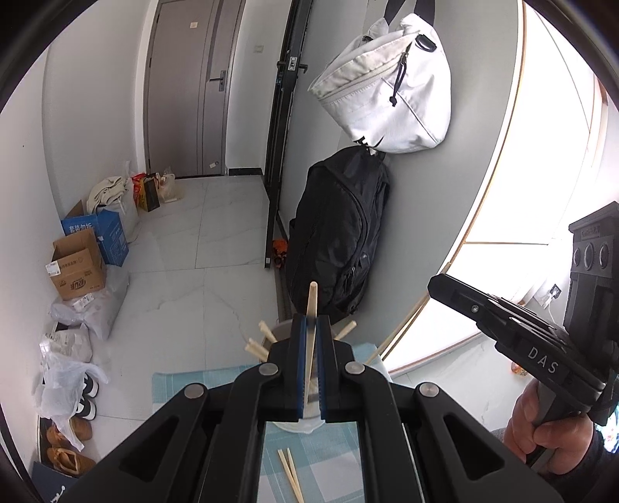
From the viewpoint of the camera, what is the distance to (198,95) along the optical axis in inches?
62.88

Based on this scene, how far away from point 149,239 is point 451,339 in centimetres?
170.2

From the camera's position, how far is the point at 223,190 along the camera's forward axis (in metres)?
1.933

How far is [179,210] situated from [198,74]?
4.258 feet

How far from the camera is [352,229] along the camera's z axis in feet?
1.466

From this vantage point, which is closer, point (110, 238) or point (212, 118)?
point (110, 238)

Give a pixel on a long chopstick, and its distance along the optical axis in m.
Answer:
(398,330), 0.492 m

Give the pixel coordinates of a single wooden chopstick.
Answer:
[310, 310]

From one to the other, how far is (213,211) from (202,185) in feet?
1.826

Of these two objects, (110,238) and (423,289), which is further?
(110,238)

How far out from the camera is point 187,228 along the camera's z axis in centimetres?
140.7

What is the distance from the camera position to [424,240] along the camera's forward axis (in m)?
0.411

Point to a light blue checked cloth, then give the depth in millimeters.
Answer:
[170,385], 334 millimeters

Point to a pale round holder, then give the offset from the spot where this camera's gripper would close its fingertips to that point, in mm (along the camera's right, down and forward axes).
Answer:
(282, 331), offset (-32, 49, 157)

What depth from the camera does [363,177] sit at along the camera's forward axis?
1.484 ft

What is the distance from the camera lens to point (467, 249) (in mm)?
376

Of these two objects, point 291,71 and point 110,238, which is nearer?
point 291,71

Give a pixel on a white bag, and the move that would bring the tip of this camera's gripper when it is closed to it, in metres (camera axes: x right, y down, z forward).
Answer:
(391,89), offset (0.115, -0.277, 0.120)

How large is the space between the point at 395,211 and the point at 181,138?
7.333 ft

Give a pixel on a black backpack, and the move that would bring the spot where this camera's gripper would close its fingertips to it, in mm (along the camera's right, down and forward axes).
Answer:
[341,240], offset (64, -82, 337)

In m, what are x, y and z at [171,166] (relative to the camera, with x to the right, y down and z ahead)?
(-1.382, -0.989, 1.967)

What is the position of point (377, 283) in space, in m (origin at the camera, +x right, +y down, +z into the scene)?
(0.170, 0.047, 0.572)

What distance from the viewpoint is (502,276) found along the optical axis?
57.4cm
